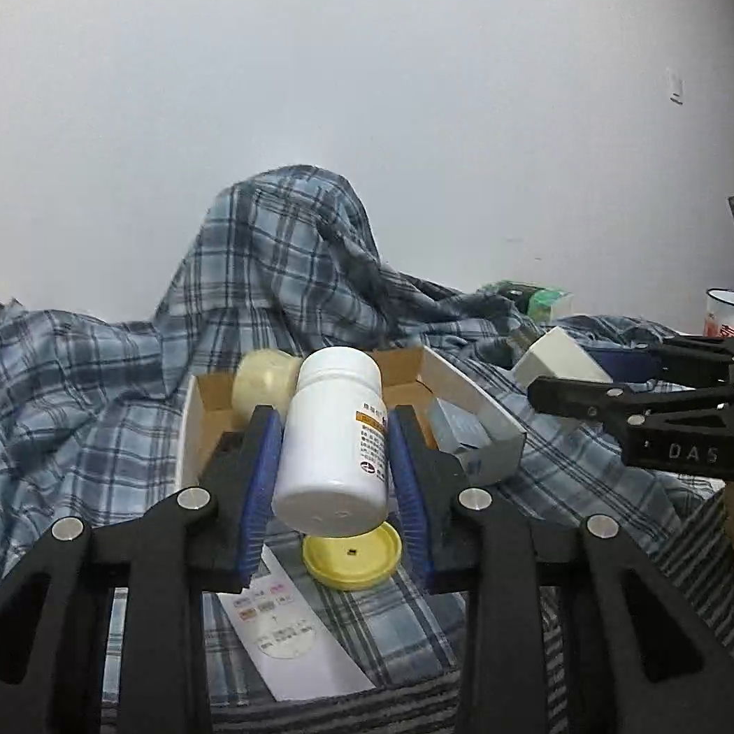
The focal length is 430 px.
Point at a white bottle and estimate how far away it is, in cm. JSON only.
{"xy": [331, 485], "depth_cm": 9.7}
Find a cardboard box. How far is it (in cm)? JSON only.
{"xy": [412, 375], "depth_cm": 44.6}
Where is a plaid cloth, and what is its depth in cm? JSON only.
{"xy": [36, 419], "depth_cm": 29.7}
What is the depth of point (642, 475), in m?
0.237
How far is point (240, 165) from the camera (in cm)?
54.7
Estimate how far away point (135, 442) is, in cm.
32.1
